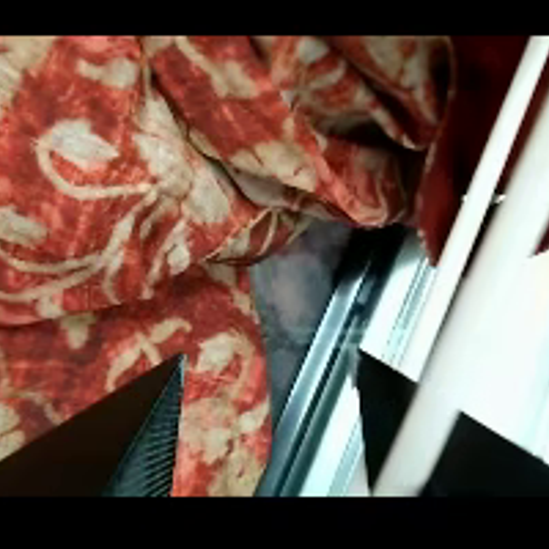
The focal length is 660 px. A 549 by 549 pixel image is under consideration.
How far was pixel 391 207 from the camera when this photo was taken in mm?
309

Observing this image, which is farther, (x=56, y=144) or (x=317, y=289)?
(x=317, y=289)

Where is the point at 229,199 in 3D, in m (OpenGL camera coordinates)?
(-0.020, 0.034, -0.293)

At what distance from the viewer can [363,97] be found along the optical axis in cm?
26.7

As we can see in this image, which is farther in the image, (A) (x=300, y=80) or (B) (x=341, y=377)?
(B) (x=341, y=377)

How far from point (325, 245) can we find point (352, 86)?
0.406 ft

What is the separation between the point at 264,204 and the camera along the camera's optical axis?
0.30m

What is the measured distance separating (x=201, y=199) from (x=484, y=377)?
0.20m

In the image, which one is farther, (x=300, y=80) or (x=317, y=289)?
(x=317, y=289)

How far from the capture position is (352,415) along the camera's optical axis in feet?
1.22

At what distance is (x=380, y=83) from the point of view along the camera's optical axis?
0.840 feet

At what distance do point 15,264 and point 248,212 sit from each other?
4.07 inches

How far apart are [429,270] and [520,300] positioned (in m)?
0.06

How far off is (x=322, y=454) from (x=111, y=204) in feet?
0.62

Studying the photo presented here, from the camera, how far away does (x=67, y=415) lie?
285 mm

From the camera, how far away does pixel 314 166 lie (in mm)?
289

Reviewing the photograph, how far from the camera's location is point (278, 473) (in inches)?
14.07

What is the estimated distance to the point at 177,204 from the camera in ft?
0.90

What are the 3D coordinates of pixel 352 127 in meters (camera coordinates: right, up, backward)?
(0.034, 0.063, -0.286)

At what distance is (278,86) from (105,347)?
136 millimetres

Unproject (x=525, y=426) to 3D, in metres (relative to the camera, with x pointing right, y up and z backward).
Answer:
(0.144, -0.087, -0.382)
